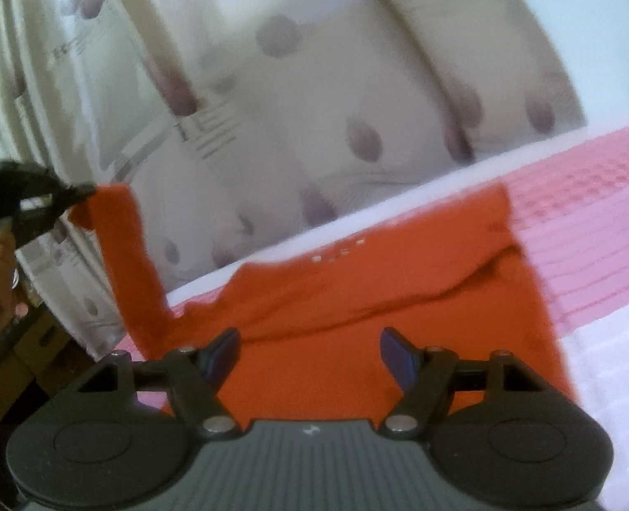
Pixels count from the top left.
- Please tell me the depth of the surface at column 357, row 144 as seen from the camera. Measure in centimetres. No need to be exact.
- Looking through the camera, the surface at column 357, row 144 is about 49 cm away.
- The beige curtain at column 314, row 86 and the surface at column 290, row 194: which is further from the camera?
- Comparing how far the beige curtain at column 314, row 86 and the surface at column 290, row 194 are from the camera, the farther is the surface at column 290, row 194.
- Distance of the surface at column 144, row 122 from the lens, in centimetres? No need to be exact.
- The depth of the surface at column 144, row 122 is 54 cm.
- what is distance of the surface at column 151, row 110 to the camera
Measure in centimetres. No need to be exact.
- The surface at column 151, row 110 sits 52 cm from the camera.
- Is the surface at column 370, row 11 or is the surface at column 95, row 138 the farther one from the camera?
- From the camera's viewpoint, the farther of the surface at column 370, row 11 and the surface at column 95, row 138 is the surface at column 95, row 138.
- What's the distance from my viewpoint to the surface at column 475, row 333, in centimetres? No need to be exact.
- The distance between the camera and the surface at column 475, row 333 comes out to 18 cm.
